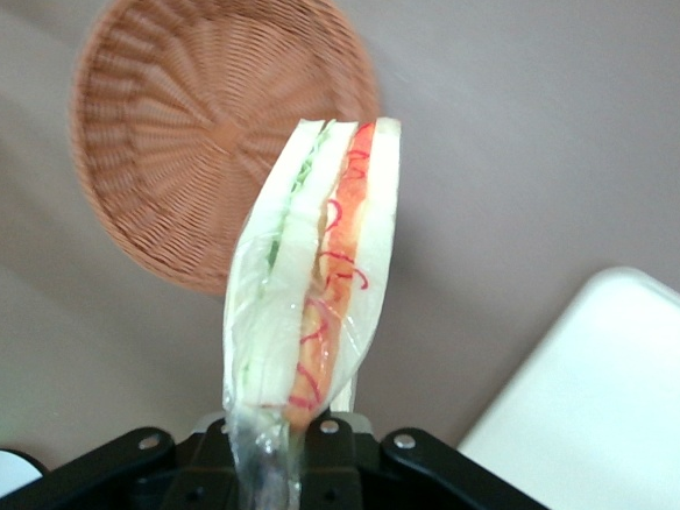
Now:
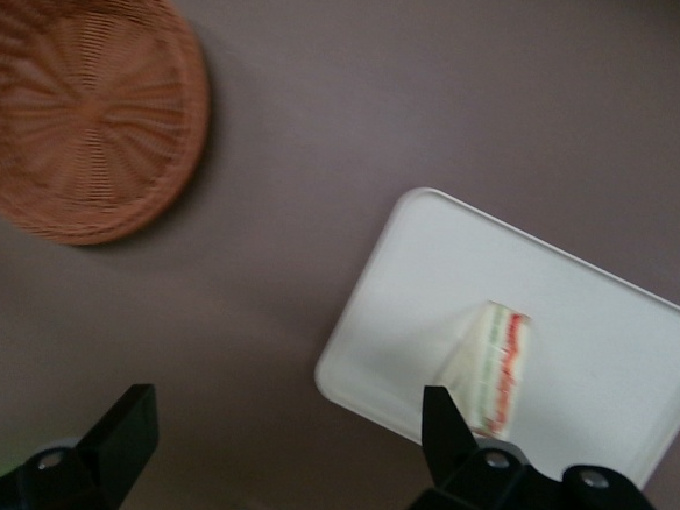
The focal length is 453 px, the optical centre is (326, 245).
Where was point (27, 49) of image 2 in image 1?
[158, 54]
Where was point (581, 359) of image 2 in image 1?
out of view
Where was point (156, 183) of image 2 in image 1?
hidden
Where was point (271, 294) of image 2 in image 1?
[414, 365]
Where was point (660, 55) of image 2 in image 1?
out of view
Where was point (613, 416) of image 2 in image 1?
out of view
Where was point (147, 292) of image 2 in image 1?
hidden
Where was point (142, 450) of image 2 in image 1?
on the gripper
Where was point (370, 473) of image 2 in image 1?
out of view
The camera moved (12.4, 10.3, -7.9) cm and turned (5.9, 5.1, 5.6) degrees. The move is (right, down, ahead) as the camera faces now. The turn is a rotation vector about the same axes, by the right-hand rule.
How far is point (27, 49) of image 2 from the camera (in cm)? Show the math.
In image 1: (158, 54)
Lens distortion: small
With the camera's turn undone = (158, 54) rotated by (-5.9, -5.1, -5.6) degrees = (102, 120)
Parallax in x = 102 - 27 = 75 px
Pixels from centre = 102 - 326 = -224 px
Depth = (focal length × move right - pixels from centre × move ahead) / parallax = (453 × 12.4 - (-224) × (-7.9)) / 75 = (5617.2 - 1769.6) / 75 = 3847.6 / 75 = 51.3 cm
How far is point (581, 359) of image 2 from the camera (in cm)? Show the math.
In image 1: out of view, so can't triangulate
Estimated depth ≈ 49.4 cm
